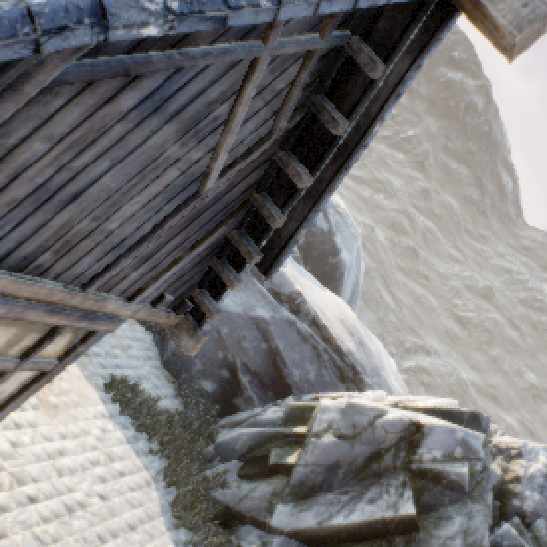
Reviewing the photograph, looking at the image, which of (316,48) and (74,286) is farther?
(74,286)

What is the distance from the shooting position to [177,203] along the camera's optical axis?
396 centimetres

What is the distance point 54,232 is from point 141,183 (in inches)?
20.1

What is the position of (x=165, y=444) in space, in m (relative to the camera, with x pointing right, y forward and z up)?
(-1.76, 11.07, -2.89)

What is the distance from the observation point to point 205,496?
10881 millimetres

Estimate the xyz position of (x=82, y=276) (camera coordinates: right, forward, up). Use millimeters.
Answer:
(-1124, 3989, -15)

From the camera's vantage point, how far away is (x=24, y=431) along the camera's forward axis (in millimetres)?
8410

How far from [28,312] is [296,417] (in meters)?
9.34

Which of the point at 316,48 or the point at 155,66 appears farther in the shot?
the point at 316,48

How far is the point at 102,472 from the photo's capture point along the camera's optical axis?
9.13 m

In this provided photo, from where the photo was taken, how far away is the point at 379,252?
2140 inches

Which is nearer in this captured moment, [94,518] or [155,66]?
[155,66]

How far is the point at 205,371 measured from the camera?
1406 centimetres

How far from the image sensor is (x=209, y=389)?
14036 mm

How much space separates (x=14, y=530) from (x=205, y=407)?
21.5 feet

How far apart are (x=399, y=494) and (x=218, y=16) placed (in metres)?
9.54

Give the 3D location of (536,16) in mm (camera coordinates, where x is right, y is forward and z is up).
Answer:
(1204, 2756, 1174)

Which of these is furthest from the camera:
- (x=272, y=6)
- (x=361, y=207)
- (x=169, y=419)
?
(x=361, y=207)

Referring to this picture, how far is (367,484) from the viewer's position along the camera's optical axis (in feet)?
34.9

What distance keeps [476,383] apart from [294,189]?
52.3 metres

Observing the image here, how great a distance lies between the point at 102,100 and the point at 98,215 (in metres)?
0.86

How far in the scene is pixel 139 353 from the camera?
43.4 feet

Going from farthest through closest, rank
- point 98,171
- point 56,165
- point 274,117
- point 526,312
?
point 526,312, point 274,117, point 98,171, point 56,165
